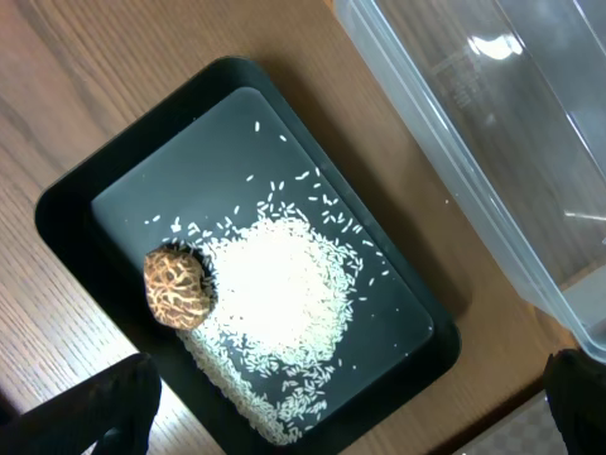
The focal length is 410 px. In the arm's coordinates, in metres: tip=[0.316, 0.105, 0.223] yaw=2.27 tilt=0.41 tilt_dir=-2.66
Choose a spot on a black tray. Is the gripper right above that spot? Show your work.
Black tray: pixel (100, 206)
Spot straight below the gripper: (325, 254)
Gap right in the image ≈ -0.172 m
Gap up in the image ≈ 0.036 m
Image right, in the arm's axes = (cos(yaw), sin(yaw)) = (cos(2.27), sin(2.27)) = (-0.644, 0.765)
Image up, in the arm's axes = (-sin(yaw), cos(yaw)) = (-0.765, -0.644)
Move = gap right × image right + gap up × image up = -0.172 × (-0.644, 0.765) + 0.036 × (-0.765, -0.644) = (0.083, -0.155) m
Target = tip + move = (0.316, 0.105) + (0.083, -0.155) = (0.399, -0.050) m
Distance to move = √(0.083² + (-0.155)²) = 0.176 m
Lined up (within 0.02 m)? 0.176 ≥ 0.02, so no
